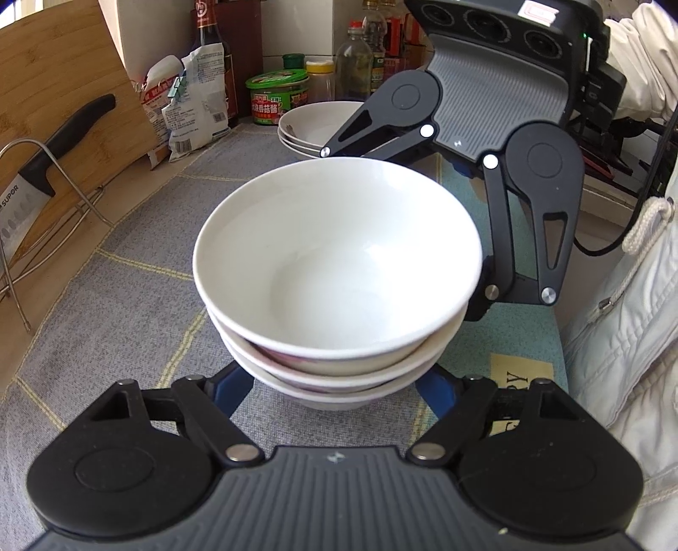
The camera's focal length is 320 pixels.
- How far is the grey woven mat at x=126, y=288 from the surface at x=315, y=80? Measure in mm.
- roughly 450 millimetres
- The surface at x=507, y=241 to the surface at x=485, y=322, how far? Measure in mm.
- roughly 101 millimetres
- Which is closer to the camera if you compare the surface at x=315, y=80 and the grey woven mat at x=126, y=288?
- the grey woven mat at x=126, y=288
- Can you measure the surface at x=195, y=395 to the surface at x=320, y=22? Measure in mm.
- roughly 611 millimetres
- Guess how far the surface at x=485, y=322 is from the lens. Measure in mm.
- roughly 212 millimetres
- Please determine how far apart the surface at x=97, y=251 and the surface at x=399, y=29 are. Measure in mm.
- roughly 707 millimetres
